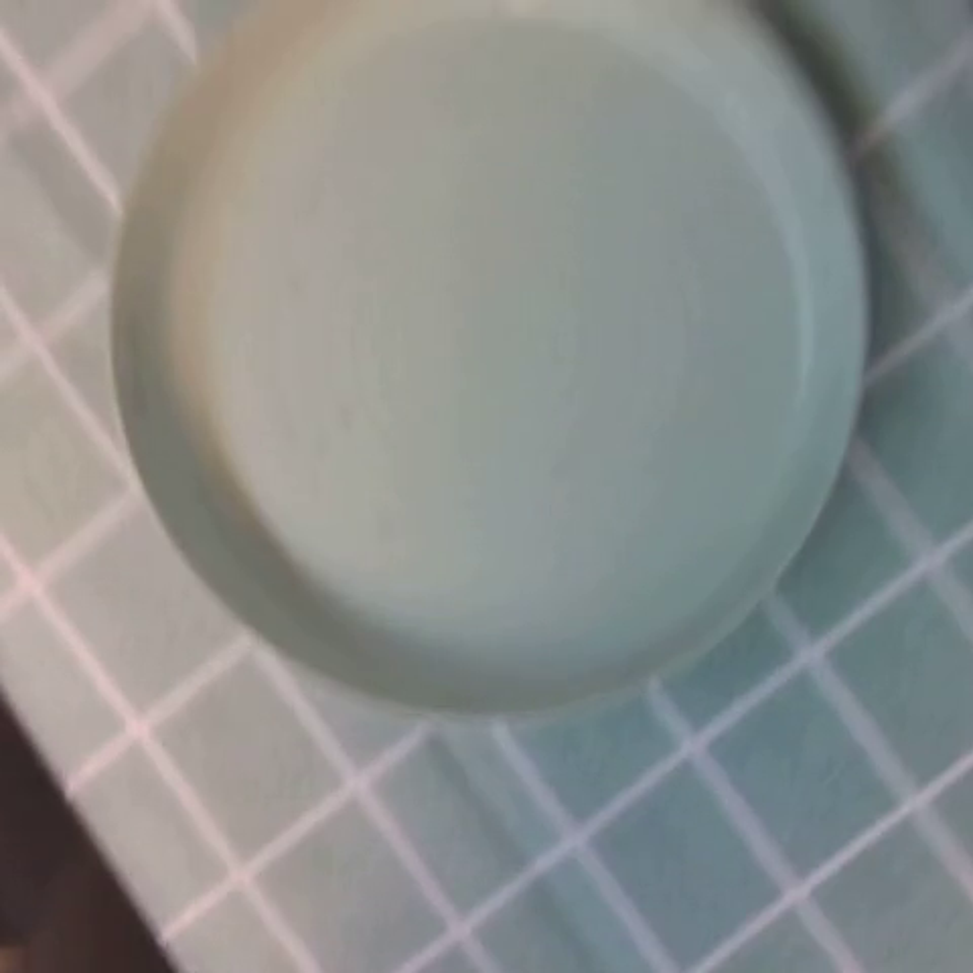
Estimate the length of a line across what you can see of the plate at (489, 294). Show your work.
Actual span ≈ 20.3 cm
Edges: (114, 356), (862, 356)
Span in the image = 862 - 114 = 748 px
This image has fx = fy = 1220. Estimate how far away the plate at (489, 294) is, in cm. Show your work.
Distance from the camera = focal length × actual span / span in the image = 1220 × 20.3 / 748 = 33.1 cm
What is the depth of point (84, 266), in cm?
34.8
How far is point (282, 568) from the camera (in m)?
0.34
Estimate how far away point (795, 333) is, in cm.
32.5
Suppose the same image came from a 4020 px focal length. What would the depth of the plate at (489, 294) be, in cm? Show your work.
Distance from the camera = focal length × actual span / span in the image = 4020 × 20.3 / 748 = 109.1 cm
